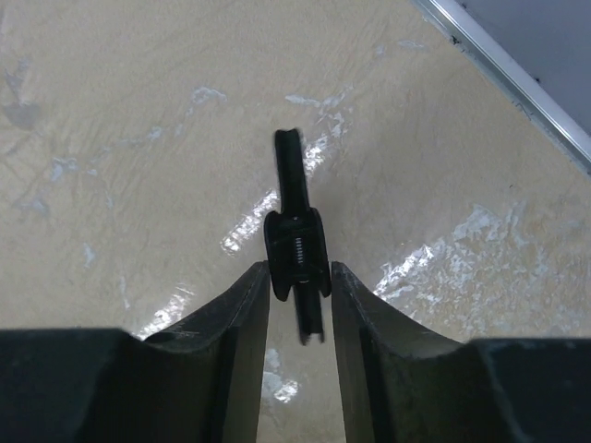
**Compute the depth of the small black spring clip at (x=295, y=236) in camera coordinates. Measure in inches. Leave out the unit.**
6.1

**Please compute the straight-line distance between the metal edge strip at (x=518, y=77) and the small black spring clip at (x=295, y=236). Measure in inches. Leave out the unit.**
5.9

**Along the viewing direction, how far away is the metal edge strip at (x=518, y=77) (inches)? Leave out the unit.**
7.6

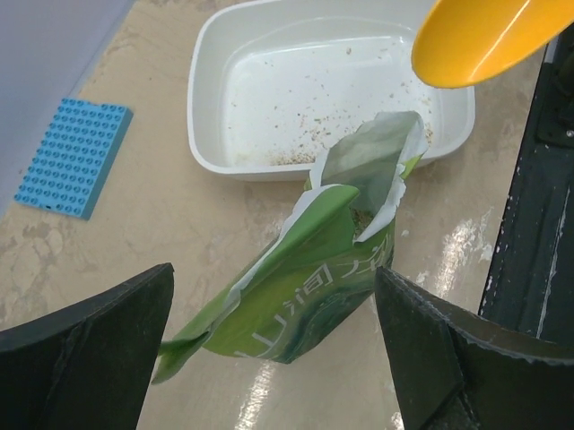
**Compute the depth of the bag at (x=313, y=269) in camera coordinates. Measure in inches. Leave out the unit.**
8.7

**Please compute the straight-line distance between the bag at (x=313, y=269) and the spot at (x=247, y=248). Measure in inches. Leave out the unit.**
10.5

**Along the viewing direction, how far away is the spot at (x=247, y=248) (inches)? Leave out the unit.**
18.8

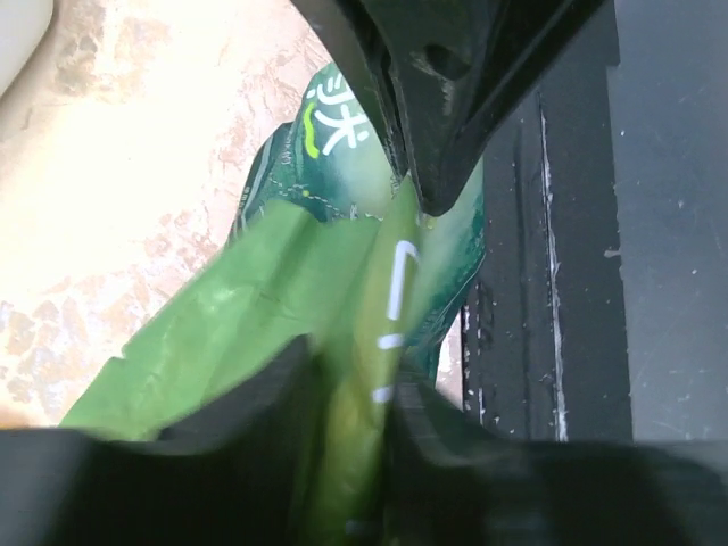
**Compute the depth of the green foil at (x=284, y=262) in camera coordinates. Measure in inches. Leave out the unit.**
6.4

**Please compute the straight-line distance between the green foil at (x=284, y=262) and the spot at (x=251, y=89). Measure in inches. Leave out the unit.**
8.6

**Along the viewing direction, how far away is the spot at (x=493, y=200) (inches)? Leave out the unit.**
12.4

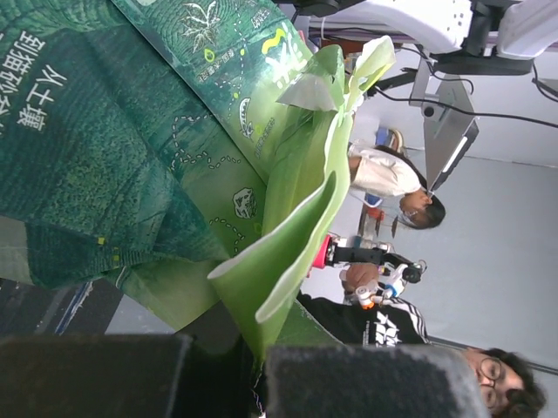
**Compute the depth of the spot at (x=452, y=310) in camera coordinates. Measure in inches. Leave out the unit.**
98.0

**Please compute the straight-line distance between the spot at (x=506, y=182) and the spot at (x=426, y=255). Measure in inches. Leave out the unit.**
37.6

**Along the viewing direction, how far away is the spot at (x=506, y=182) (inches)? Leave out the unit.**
110.3

